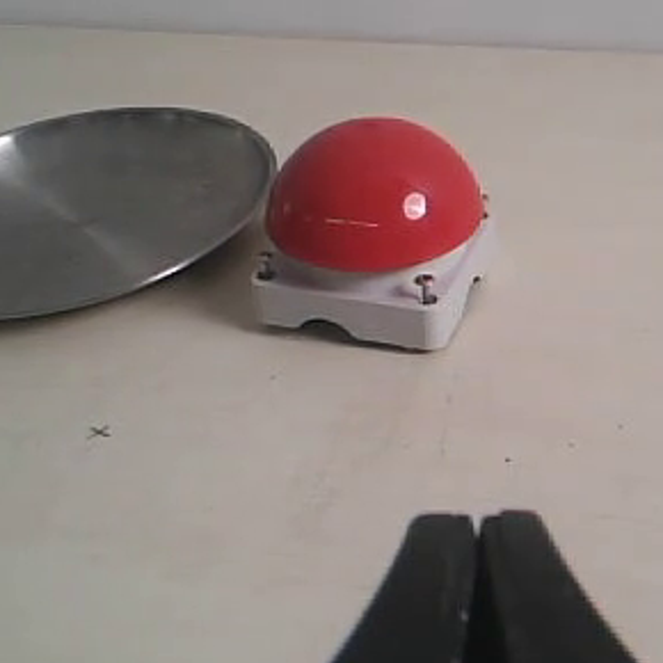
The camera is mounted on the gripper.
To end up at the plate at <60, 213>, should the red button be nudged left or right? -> Left.
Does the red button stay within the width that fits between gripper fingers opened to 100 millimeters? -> Yes.
